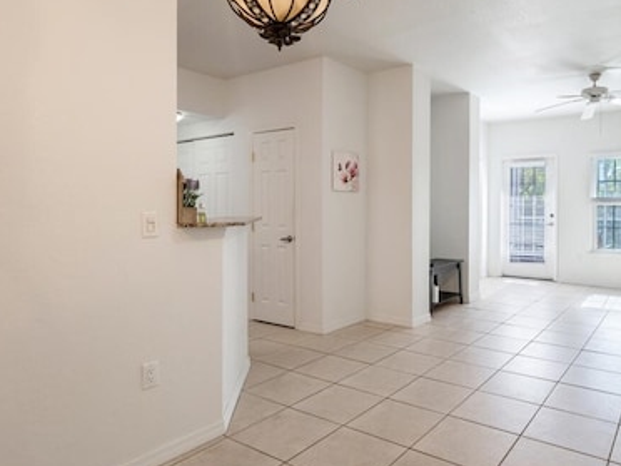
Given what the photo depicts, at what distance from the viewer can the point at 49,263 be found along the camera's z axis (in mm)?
2027

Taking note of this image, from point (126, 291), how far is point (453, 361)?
2442 millimetres

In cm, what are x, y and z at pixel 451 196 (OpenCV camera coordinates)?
(186, -48, 549)

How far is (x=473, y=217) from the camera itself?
5.45 metres

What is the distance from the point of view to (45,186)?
2006 mm

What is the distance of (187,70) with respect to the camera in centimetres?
493

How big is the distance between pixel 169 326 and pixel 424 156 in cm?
321

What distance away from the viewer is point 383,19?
327cm

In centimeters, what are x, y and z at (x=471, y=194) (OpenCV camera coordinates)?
(208, -49, 535)

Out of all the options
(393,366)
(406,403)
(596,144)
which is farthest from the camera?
(596,144)

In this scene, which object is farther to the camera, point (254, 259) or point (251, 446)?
point (254, 259)

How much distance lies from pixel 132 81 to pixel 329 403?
213 centimetres

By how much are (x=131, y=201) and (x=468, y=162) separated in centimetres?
421

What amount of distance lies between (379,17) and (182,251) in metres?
2.25

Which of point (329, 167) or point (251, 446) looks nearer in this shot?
point (251, 446)

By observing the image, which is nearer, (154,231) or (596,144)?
(154,231)

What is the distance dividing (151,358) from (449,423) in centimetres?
162

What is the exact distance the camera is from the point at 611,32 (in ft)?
10.3

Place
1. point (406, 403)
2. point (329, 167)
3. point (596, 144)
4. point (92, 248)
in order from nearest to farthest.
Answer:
1. point (92, 248)
2. point (406, 403)
3. point (329, 167)
4. point (596, 144)

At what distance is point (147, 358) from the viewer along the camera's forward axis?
2.32 meters

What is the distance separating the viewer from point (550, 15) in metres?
2.95

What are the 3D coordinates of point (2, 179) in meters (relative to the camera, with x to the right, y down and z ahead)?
(-1.12, -0.21, 1.91)

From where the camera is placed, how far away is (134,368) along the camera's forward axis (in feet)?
7.48
